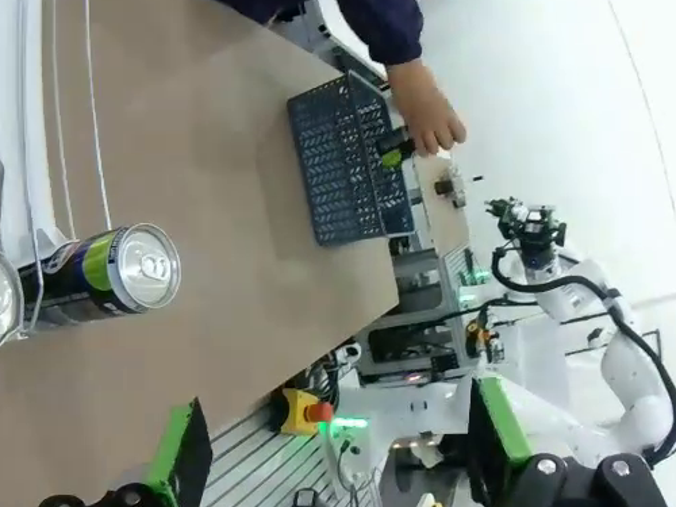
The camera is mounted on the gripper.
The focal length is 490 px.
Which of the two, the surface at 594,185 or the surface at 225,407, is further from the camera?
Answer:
surface at 594,185
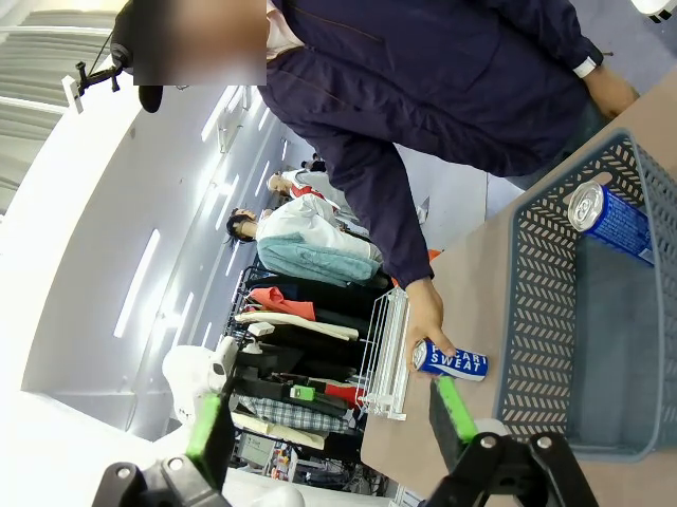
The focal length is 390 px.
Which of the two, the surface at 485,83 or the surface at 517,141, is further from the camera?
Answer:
surface at 517,141
